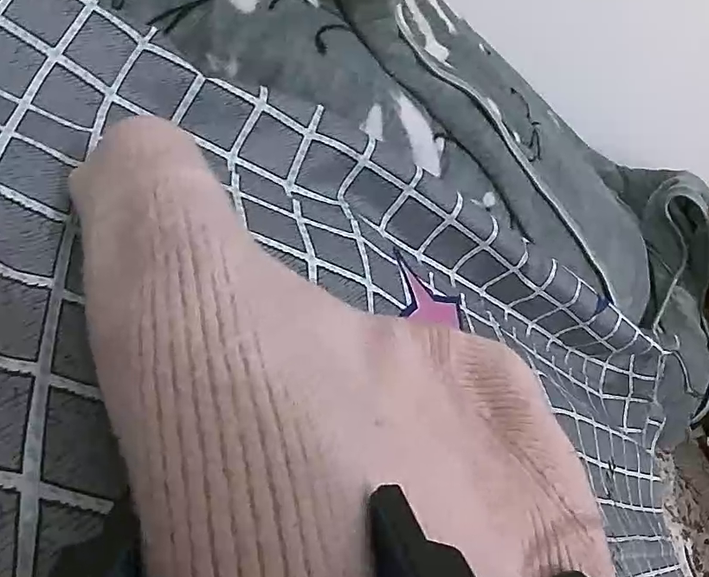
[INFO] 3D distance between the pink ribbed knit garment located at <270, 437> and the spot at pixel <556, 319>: 45.8 centimetres
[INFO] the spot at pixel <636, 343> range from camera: 55.4 centimetres
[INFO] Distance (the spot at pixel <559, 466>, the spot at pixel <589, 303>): 33.6 centimetres
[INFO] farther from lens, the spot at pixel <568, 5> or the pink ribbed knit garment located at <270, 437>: the spot at pixel <568, 5>
